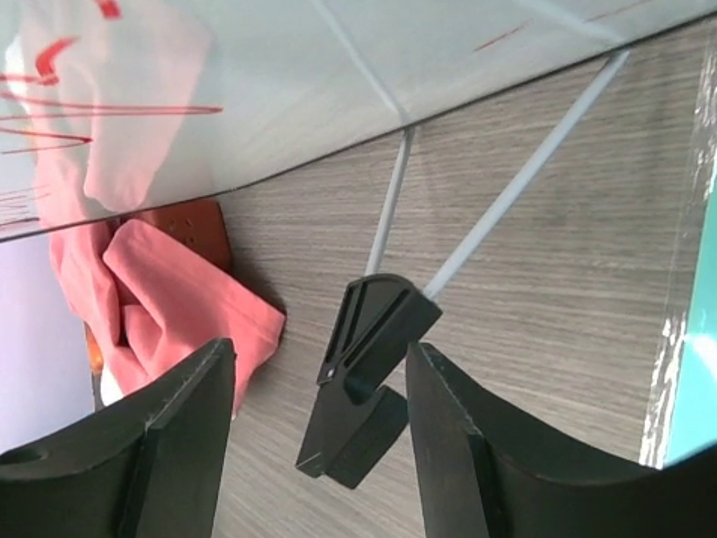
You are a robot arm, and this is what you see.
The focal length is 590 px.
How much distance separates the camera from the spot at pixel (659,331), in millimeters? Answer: 202 millimeters.
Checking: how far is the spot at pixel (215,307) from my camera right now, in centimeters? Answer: 39.3 centimeters.
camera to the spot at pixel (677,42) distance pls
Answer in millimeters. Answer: 188 millimeters.
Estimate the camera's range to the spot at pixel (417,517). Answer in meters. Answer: 0.311 meters.
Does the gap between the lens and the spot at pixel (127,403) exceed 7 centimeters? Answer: Yes.
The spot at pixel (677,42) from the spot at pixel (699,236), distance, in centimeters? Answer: 6.1 centimeters.
